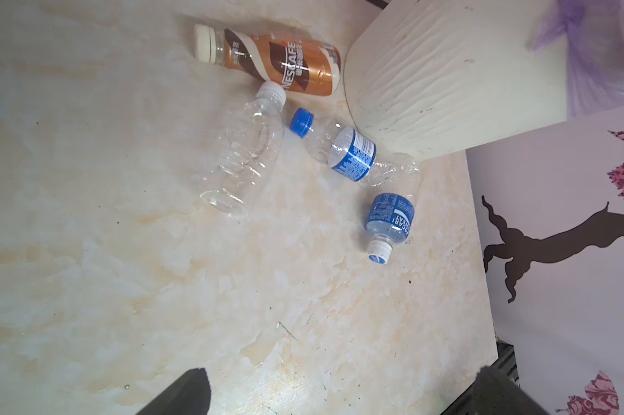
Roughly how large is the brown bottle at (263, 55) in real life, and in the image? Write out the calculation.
True span ~ 16.1 cm
Edge pixels: (195, 38), (340, 75)
Apparent span = sqrt((340 - 195)**2 + (75 - 38)**2) = 150 px
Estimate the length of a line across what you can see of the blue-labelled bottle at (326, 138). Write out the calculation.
True span ~ 11.7 cm
Edge pixels: (292, 119), (372, 163)
Apparent span = sqrt((372 - 292)**2 + (163 - 119)**2) = 91 px
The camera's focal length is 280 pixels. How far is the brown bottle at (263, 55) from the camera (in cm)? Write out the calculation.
Depth = focal length * true span / apparent span = 280 * 16.1 / 150 = 30.1 cm
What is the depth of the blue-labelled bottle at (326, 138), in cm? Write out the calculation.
Depth = focal length * true span / apparent span = 280 * 11.7 / 91 = 36.0 cm
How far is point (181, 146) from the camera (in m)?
0.289
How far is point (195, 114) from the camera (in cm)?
30.1
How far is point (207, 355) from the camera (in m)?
0.282
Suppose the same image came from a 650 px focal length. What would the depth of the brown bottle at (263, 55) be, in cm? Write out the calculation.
Depth = focal length * true span / apparent span = 650 * 16.1 / 150 = 69.8 cm
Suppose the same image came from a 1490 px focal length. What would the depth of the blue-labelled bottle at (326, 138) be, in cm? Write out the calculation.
Depth = focal length * true span / apparent span = 1490 * 11.7 / 91 = 191.6 cm
